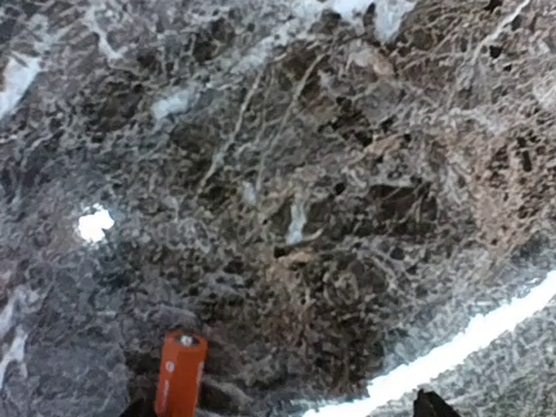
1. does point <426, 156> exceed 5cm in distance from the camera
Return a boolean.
true
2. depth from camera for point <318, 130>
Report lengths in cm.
Maybe 10.2cm.
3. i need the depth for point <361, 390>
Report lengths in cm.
Close to 11.2cm.
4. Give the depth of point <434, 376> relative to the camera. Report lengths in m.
Around 0.114m.
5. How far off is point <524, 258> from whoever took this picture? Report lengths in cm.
Somewhere near 11.2cm.
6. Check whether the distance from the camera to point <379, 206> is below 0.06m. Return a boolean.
false
